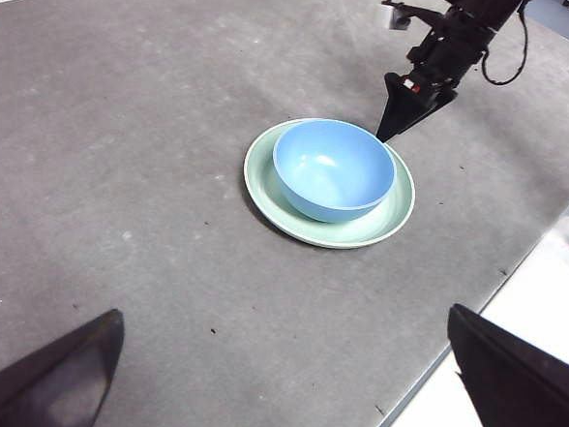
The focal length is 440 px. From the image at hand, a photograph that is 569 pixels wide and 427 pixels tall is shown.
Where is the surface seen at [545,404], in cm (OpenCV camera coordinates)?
(4.8, 3.5, 8.2)

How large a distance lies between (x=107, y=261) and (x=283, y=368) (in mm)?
195

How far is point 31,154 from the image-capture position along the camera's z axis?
496 millimetres

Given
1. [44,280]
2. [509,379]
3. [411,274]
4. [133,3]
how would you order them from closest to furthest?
[509,379] → [44,280] → [411,274] → [133,3]

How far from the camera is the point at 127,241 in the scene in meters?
0.442

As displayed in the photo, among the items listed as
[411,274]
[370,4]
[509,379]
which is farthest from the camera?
[370,4]

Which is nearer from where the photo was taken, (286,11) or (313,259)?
(313,259)

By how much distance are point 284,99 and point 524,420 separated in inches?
22.70

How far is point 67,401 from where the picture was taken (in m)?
0.097

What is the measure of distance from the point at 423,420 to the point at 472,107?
48.3 centimetres

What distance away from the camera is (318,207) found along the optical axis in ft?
1.443

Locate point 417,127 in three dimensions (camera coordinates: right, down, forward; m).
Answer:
(0.190, -0.123, 0.628)

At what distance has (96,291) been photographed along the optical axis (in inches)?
15.92

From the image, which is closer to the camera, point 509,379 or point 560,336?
point 509,379

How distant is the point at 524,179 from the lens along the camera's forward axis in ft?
1.930

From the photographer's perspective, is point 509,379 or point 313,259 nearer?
point 509,379

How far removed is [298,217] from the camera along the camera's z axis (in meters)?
0.483

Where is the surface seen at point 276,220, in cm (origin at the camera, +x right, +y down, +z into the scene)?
(-0.9, 0.7, 46.3)

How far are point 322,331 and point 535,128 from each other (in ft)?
1.609

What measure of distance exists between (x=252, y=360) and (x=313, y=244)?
0.135 m

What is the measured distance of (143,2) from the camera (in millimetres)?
731

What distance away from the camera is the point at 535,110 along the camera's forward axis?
0.694 m

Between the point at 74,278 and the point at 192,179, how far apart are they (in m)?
0.164
